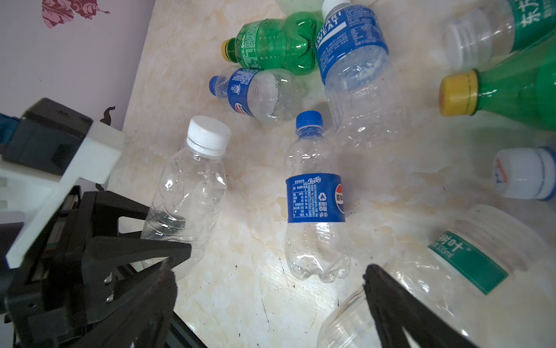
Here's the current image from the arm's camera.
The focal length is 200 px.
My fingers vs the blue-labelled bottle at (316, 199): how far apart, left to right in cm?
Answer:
Right 4.3 centimeters.
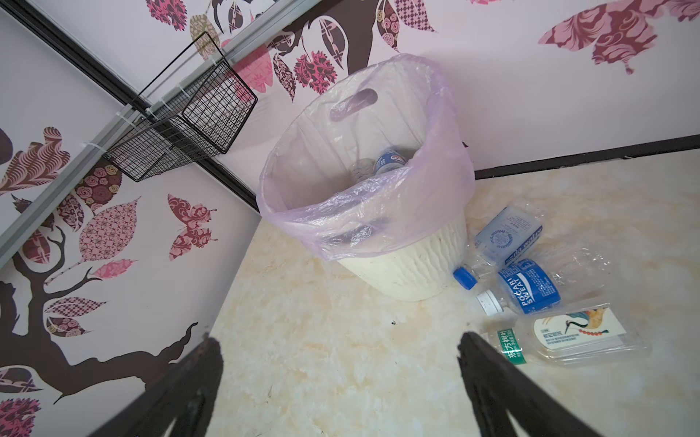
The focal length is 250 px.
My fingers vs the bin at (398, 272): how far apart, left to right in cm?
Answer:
Right 8.5 centimeters.
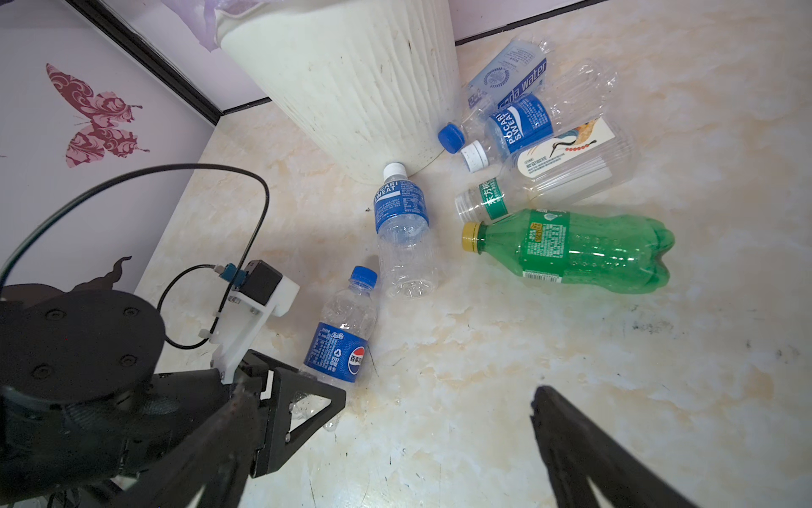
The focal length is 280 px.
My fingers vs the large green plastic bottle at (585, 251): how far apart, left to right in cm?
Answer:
Right 15.6 centimeters.
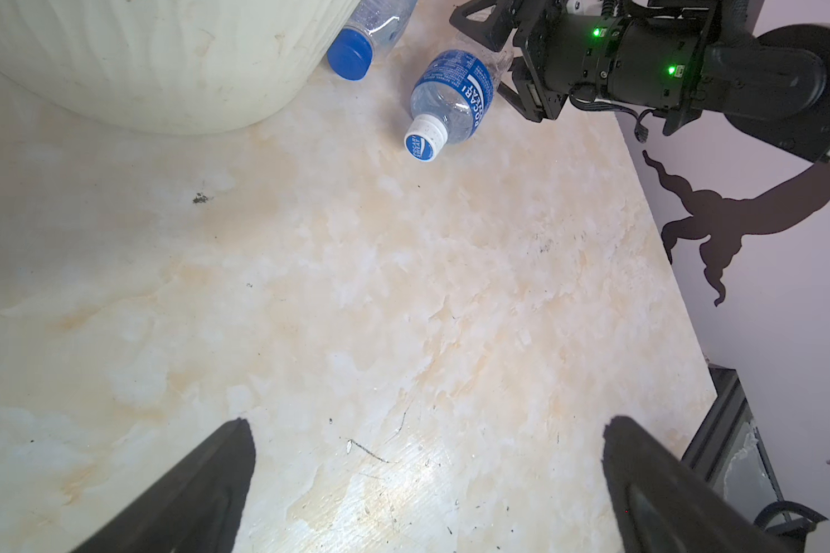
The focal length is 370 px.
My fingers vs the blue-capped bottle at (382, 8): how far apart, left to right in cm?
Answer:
Left 3.0 centimeters.
